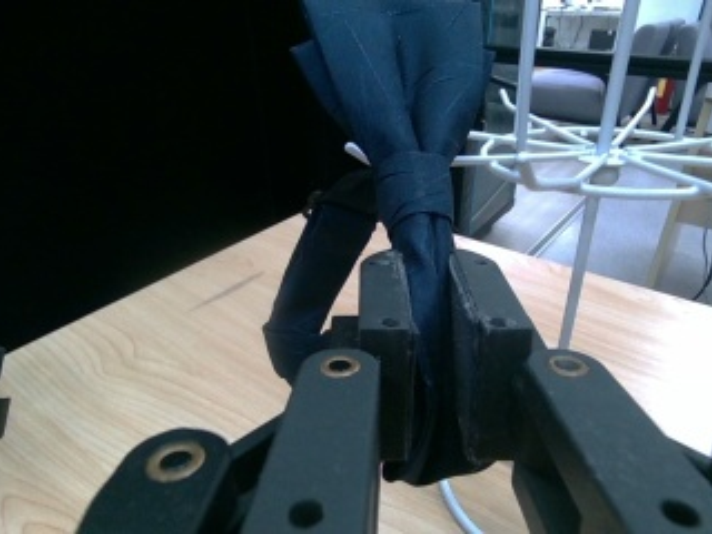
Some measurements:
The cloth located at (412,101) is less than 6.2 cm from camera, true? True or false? false
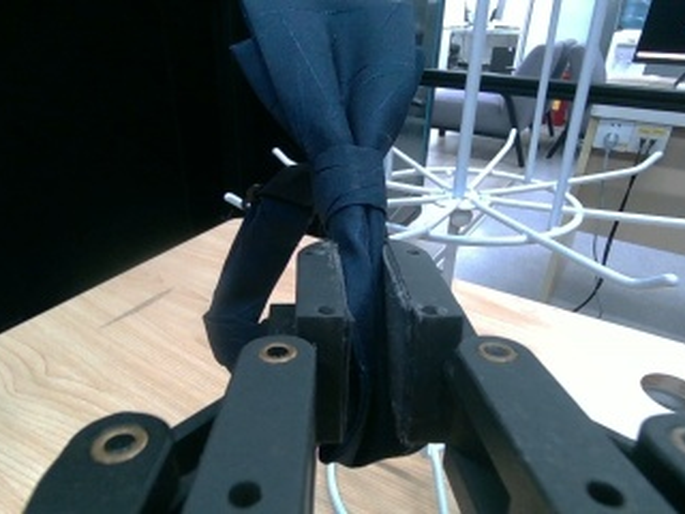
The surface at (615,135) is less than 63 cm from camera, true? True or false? false
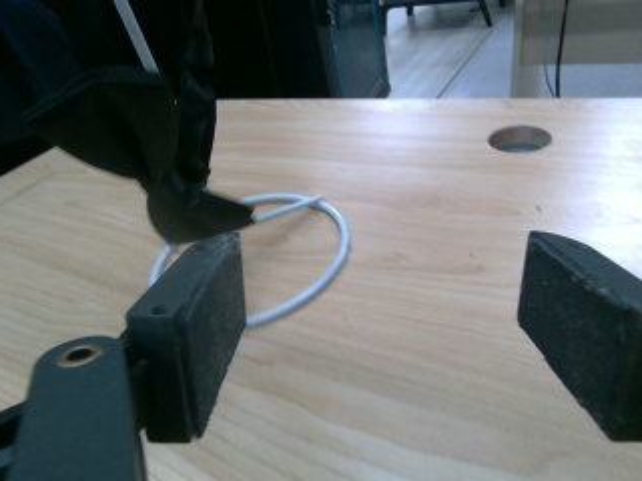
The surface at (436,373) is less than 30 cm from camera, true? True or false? true
